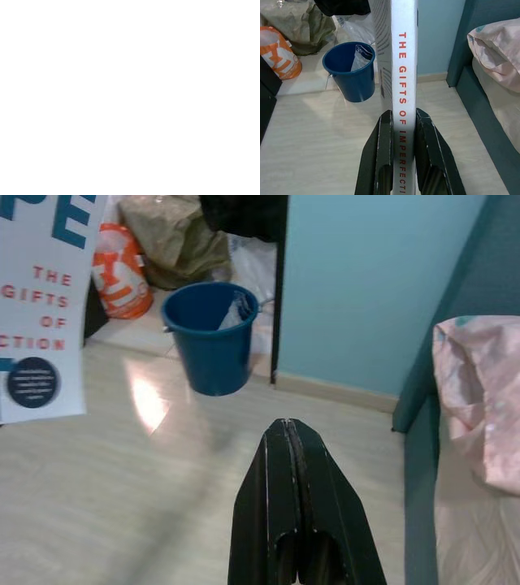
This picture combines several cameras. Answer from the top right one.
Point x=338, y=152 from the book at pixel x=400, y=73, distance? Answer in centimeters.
85.7cm.
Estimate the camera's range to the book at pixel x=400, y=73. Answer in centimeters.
8.1cm.
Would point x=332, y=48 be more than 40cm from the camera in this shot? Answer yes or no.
Yes.
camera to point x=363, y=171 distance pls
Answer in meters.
0.064m.
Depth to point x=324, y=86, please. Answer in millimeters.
1148mm.
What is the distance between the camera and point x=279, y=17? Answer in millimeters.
1124mm.
